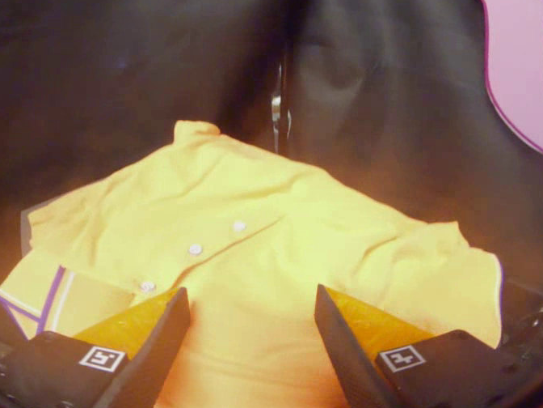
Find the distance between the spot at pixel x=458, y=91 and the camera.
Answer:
I'd estimate 11.1 inches.
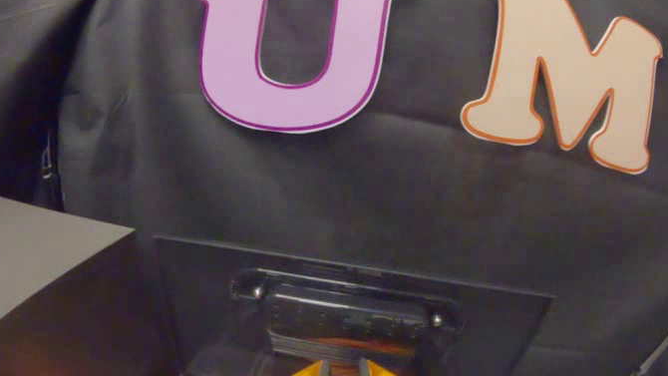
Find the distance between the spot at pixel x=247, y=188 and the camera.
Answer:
I'd estimate 18.7 inches.
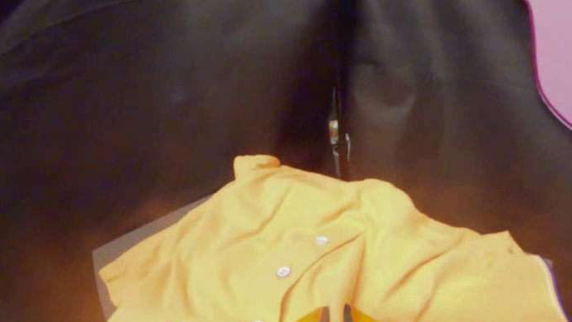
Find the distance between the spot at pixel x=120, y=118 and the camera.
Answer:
I'd estimate 17.1 inches.
